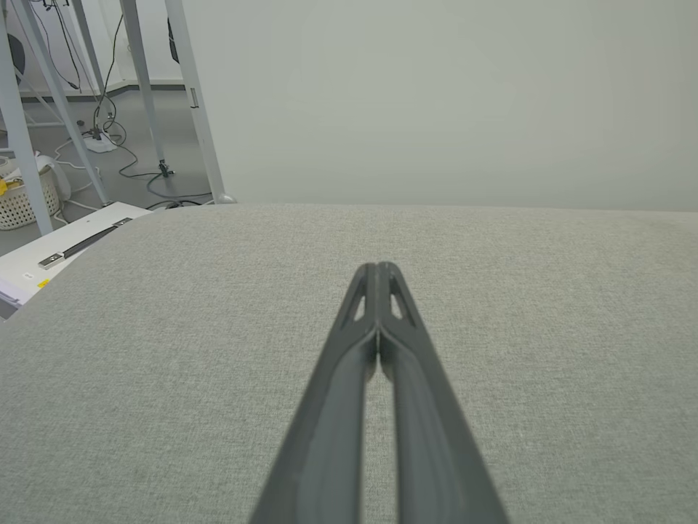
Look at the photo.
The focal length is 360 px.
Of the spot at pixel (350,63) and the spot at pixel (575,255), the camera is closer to the spot at pixel (575,255).
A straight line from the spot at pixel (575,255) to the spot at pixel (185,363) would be 13.9in long.
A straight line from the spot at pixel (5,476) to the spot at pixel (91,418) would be 1.9in long.
